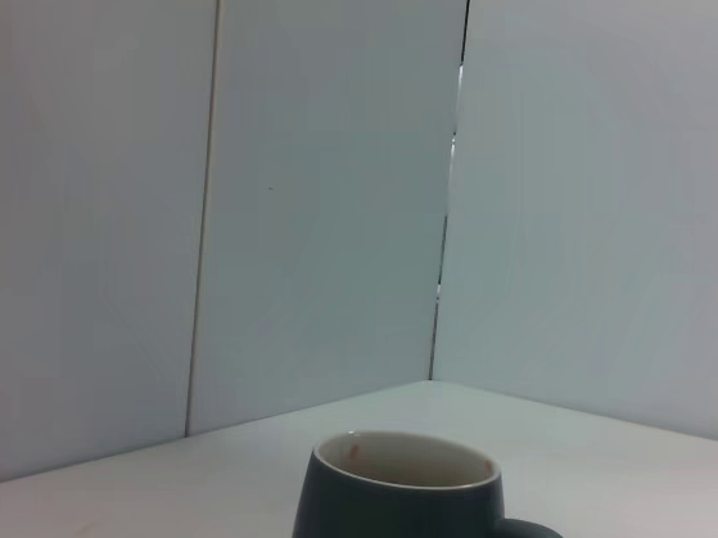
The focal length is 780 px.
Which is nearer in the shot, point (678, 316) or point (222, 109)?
point (222, 109)

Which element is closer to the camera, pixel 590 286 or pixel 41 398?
pixel 41 398

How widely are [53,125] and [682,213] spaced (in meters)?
0.617

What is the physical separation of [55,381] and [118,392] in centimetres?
5.4

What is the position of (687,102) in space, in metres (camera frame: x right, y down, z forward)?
(0.330, -0.168, 0.809)

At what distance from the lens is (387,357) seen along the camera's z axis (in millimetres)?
869

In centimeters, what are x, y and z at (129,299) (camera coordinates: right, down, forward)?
(-16.4, 2.2, 55.4)

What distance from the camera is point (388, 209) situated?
82.9 cm

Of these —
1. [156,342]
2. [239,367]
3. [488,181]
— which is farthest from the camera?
[488,181]

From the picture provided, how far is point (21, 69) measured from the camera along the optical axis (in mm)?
466

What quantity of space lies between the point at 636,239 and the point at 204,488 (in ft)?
1.766

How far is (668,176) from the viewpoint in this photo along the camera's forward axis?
82.2 cm

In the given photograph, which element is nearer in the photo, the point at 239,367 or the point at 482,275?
the point at 239,367

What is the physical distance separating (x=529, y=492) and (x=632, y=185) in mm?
402

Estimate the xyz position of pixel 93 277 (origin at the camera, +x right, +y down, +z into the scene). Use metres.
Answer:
(-0.180, 0.006, 0.527)

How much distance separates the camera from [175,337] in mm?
597

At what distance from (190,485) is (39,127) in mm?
251

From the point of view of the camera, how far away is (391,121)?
2.659 ft

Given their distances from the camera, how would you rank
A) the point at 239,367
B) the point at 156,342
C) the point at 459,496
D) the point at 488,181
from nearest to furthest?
the point at 459,496 < the point at 156,342 < the point at 239,367 < the point at 488,181

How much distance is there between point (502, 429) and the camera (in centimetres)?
75.0

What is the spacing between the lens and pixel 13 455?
19.67 inches

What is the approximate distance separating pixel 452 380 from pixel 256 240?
1.296ft

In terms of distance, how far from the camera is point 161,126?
1.822ft
